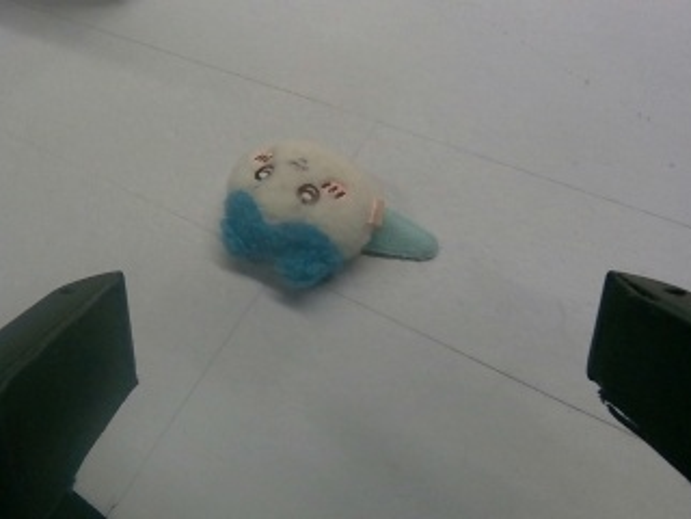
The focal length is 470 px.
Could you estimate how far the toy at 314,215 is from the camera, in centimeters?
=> 17.2 cm
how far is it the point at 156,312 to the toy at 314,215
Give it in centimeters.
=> 7.8 cm
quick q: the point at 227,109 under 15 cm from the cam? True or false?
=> false
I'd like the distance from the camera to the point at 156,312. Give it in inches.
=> 7.4 in
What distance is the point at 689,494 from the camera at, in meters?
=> 0.151 m
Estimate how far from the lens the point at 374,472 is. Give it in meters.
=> 0.157 m
